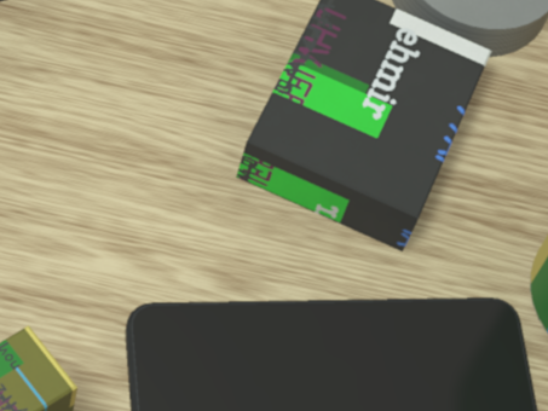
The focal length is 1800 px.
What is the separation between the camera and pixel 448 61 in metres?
0.675

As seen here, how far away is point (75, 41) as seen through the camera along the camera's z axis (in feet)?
2.238

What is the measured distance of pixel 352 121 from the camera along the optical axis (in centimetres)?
65.4

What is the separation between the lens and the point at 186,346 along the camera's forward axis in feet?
2.019

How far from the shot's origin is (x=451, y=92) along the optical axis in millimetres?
668

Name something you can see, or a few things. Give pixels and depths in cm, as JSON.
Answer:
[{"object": "box", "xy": [363, 115], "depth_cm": 65.6}, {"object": "phone", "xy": [329, 394], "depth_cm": 61.5}]

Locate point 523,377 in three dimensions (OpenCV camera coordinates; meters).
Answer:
(0.088, 0.061, 0.632)

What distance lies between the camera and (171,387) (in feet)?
1.990

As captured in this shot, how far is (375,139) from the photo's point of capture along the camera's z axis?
2.137ft

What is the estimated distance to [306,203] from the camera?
0.658 meters

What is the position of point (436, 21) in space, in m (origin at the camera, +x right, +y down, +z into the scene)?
(0.063, -0.072, 0.701)
